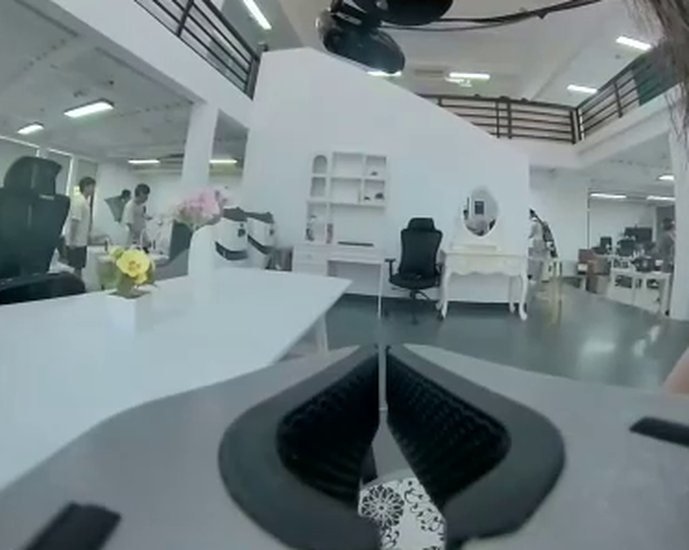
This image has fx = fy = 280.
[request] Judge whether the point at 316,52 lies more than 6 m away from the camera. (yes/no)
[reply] No
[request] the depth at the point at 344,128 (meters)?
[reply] ~3.160 m
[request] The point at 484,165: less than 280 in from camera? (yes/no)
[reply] Yes
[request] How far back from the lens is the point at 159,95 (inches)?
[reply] ~109.2 in
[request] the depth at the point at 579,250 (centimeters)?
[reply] ~510.9 cm
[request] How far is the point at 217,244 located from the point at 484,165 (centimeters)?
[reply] ~311.4 cm
